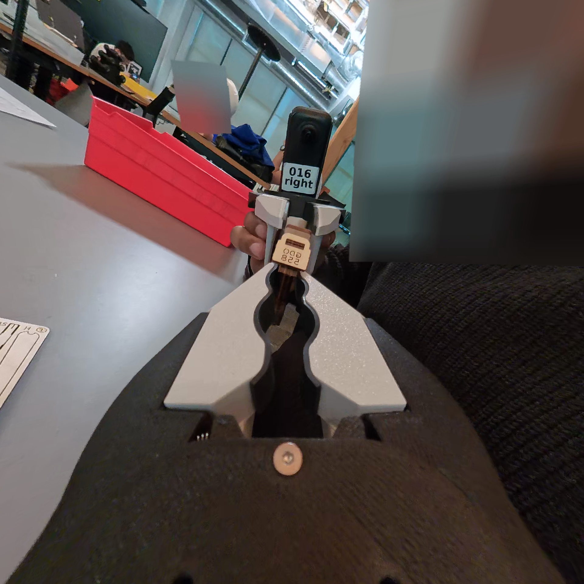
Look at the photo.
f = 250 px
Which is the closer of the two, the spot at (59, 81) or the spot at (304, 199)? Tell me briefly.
The spot at (304, 199) is nearer.
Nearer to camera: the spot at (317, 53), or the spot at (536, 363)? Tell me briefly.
It's the spot at (536, 363).
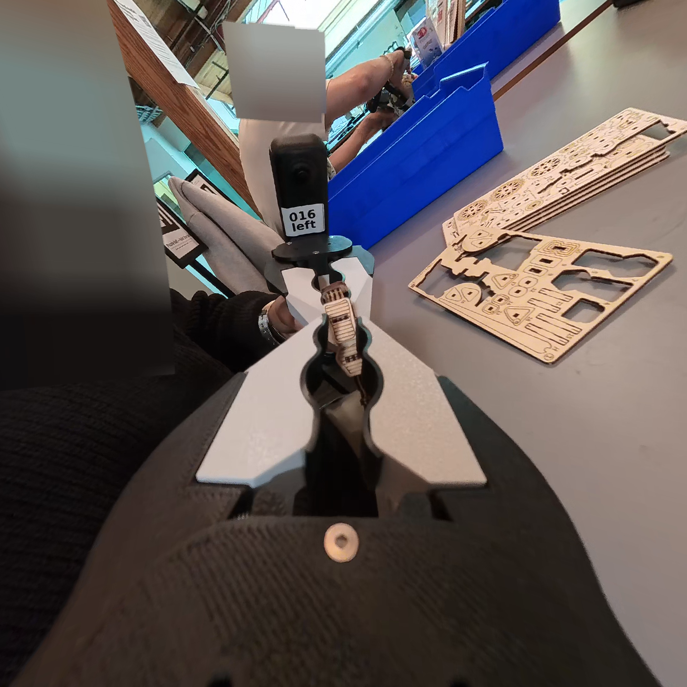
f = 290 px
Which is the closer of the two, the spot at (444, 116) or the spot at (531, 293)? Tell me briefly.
The spot at (531, 293) is nearer.
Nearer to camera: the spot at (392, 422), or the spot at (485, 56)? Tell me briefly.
It's the spot at (392, 422).
